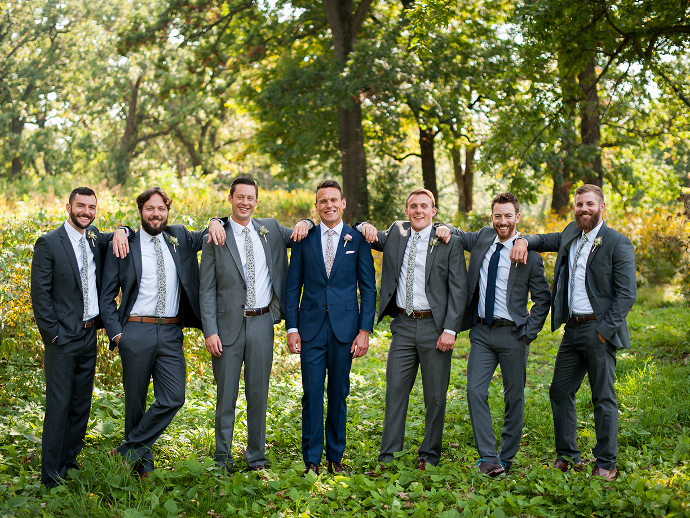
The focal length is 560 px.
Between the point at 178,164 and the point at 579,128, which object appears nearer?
the point at 579,128

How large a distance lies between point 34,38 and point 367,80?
2746 cm

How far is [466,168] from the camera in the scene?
75.1ft

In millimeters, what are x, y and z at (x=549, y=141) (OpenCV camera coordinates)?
(3801, -2179, 10542)

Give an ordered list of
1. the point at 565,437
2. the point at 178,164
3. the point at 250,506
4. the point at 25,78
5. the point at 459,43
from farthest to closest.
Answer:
the point at 178,164 > the point at 25,78 > the point at 459,43 > the point at 565,437 > the point at 250,506

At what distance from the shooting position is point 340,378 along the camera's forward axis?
4637mm

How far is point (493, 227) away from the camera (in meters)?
4.93

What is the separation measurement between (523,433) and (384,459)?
5.49 ft

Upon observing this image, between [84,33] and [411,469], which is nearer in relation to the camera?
[411,469]

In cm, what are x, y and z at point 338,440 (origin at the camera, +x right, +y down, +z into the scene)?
(-5, 151, 464)

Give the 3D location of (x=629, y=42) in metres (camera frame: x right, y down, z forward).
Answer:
(4.30, -3.28, 8.61)

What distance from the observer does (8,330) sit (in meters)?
6.06

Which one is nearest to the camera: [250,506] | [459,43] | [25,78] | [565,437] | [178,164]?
[250,506]

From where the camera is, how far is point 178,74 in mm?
27201

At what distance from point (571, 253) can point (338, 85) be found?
10749 mm

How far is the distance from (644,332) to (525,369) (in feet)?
19.1

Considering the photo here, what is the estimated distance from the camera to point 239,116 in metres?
32.7

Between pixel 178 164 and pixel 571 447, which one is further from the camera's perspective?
pixel 178 164

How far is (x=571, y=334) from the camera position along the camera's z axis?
4723mm

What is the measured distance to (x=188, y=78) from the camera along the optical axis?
1796 cm

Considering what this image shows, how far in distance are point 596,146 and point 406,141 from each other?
22.2 feet

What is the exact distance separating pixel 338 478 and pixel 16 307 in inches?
160

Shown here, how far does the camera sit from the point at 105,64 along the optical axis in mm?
31746
